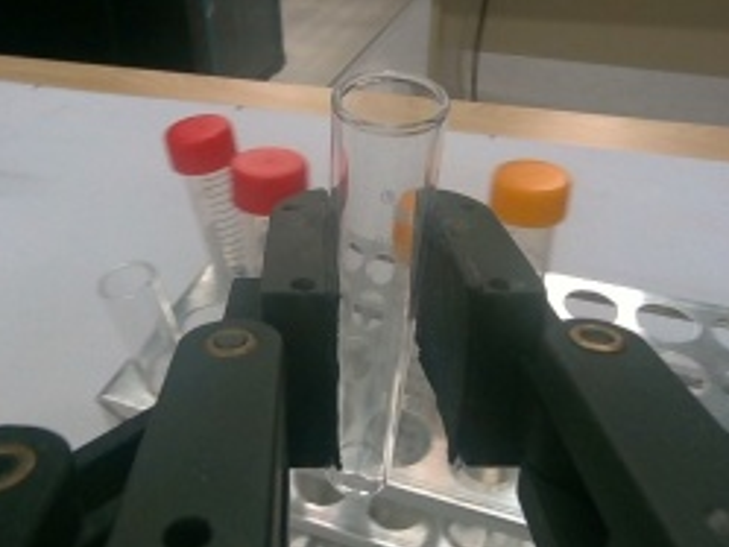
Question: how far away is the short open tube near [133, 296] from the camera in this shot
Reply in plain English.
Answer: The z-distance from the camera to the short open tube near [133, 296] is 16.1 cm.

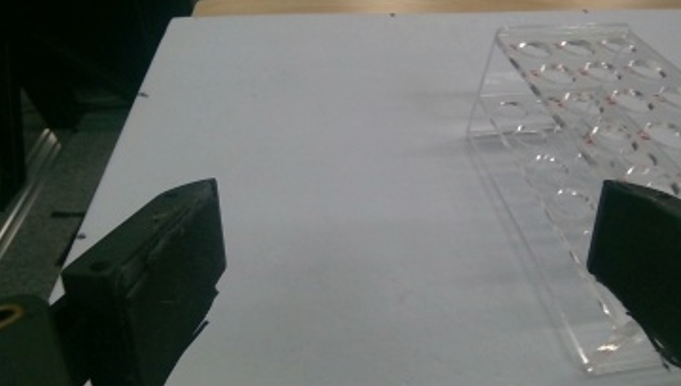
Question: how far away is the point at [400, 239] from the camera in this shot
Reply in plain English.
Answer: The z-distance from the camera to the point at [400, 239] is 20.9 cm.

